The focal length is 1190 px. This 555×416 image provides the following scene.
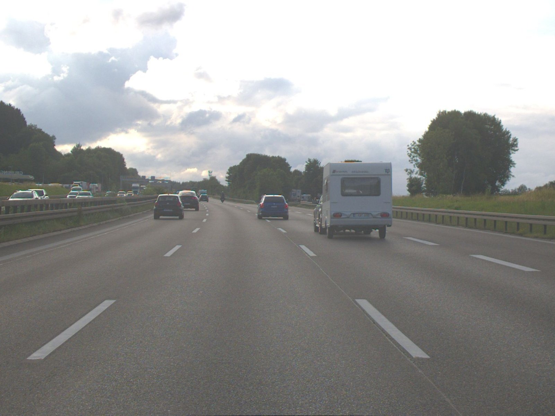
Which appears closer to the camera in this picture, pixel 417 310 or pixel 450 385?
pixel 450 385

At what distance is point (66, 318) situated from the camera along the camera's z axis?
14216 millimetres

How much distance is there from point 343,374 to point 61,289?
9188 mm

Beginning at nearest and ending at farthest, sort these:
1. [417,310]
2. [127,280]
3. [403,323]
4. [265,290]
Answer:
[403,323], [417,310], [265,290], [127,280]

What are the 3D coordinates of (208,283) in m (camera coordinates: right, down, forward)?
(-1.12, 1.22, 19.29)

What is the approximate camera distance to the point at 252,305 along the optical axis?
1572cm

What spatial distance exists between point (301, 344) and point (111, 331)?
2215mm

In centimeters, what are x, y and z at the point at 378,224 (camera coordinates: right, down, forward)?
(323, 51, 3777)

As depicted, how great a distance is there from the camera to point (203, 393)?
8896 mm

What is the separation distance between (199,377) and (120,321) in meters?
4.32

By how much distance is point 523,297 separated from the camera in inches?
675

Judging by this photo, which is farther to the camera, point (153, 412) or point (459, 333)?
point (459, 333)

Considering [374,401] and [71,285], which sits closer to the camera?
[374,401]

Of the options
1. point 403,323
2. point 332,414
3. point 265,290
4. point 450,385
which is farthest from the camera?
point 265,290

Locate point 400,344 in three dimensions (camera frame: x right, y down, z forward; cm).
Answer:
(123, 135, 1186)

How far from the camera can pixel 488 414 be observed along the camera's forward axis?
8.14m

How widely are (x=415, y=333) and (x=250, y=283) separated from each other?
7.05 meters

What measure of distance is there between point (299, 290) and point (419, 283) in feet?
7.94

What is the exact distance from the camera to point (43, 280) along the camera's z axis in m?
20.0

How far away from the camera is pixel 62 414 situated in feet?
26.8

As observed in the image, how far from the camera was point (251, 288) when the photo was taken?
60.8 ft

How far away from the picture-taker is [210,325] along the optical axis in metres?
13.5

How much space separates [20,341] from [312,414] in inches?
189
